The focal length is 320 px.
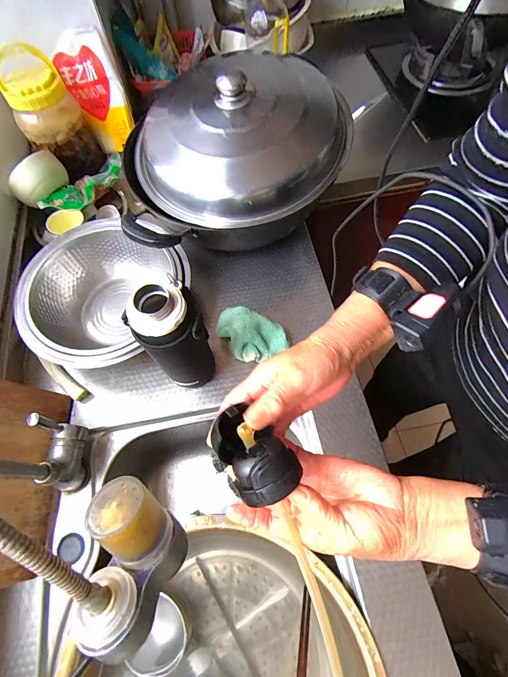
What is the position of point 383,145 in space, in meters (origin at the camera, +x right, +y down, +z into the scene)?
(0.413, -0.617, 1.064)

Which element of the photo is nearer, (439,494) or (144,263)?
(439,494)

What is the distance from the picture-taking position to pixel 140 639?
0.928 feet

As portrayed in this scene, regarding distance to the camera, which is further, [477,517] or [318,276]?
[318,276]

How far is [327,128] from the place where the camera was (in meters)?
0.531

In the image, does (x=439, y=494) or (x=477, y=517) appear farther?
(x=439, y=494)

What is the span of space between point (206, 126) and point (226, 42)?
46.0 centimetres

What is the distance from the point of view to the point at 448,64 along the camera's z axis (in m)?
0.800

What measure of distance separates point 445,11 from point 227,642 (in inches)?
48.95

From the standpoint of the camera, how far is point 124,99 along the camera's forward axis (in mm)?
610

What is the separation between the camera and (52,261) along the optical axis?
1.764 ft

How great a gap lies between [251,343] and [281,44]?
652 mm

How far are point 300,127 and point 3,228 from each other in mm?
554

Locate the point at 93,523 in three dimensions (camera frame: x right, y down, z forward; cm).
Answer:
(-14.1, 16.2, 27.7)

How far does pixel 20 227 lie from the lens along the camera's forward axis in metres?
0.596

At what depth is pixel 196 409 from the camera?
0.513 m

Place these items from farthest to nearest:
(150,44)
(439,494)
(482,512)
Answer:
1. (150,44)
2. (439,494)
3. (482,512)

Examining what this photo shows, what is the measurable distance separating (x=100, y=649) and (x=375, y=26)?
140.8 cm

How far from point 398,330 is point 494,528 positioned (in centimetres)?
15.6

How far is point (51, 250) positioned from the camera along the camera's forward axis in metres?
0.538

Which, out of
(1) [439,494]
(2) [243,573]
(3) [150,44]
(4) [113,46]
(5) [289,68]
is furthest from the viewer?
(3) [150,44]

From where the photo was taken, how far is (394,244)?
1.074 ft

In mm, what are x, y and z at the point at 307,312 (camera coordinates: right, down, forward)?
(92, -45, 569)
